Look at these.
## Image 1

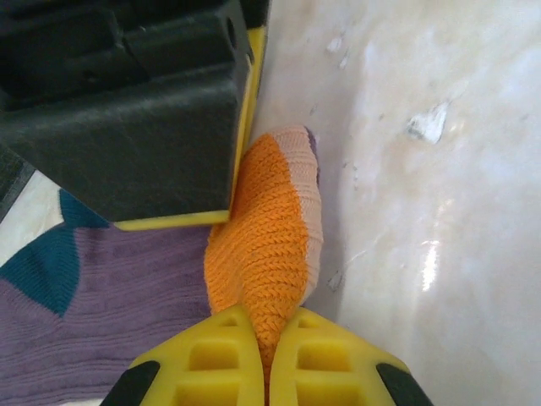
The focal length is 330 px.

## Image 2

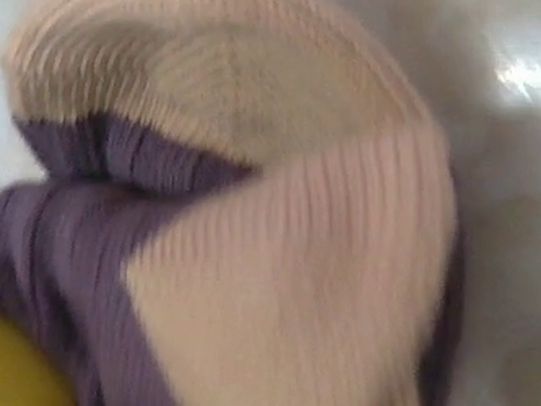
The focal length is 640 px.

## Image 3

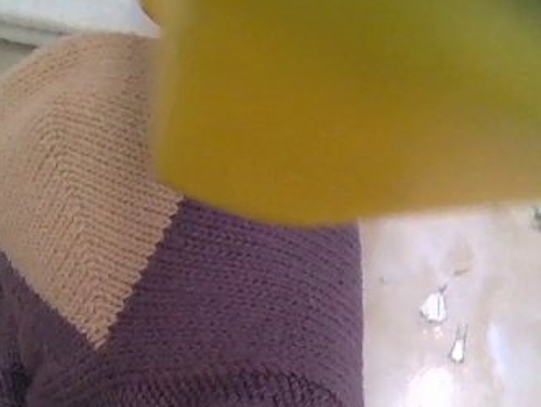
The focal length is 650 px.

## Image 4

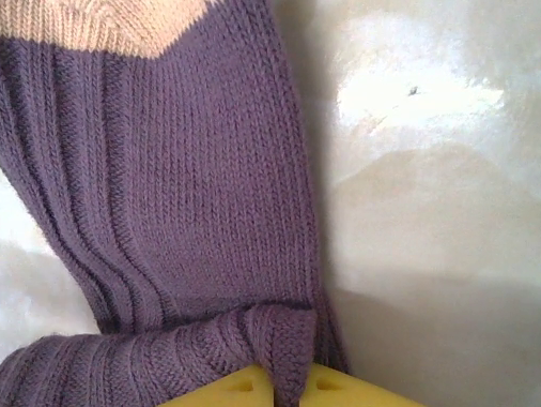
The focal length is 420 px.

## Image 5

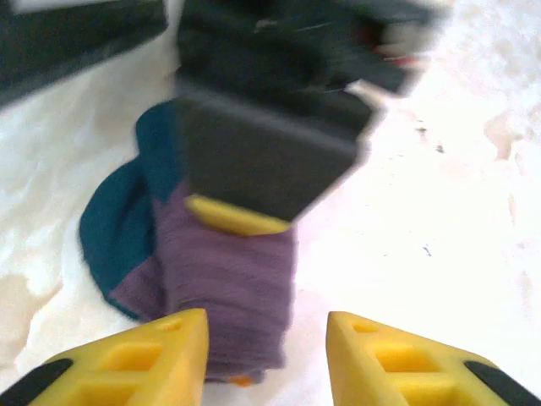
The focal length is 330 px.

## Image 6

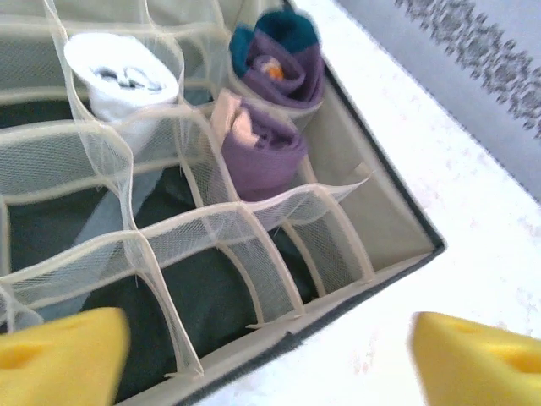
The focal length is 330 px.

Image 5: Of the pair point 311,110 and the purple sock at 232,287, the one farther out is the purple sock at 232,287.
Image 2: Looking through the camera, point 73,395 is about 98 millimetres away.
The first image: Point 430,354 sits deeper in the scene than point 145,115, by 31 millimetres.
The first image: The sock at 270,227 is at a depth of 93 millimetres.
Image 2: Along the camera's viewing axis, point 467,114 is 93 millimetres out.
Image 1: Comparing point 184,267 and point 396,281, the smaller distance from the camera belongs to point 396,281.
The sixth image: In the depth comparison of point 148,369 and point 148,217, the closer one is point 148,369.
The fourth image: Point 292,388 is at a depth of 74 millimetres.
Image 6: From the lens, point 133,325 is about 227 millimetres away.
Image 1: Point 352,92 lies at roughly 133 millimetres from the camera.
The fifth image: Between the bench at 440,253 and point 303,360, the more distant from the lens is the bench at 440,253.
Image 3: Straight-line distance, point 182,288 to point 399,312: 76 millimetres.
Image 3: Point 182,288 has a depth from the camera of 91 millimetres.
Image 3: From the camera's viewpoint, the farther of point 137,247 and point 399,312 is point 399,312.
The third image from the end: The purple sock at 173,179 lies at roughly 91 millimetres from the camera.
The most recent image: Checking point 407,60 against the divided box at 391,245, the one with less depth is the divided box at 391,245.
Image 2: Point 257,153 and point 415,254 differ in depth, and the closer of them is point 415,254.
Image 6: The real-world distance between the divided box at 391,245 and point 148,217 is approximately 193 millimetres.
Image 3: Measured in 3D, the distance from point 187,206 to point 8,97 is 37 millimetres.
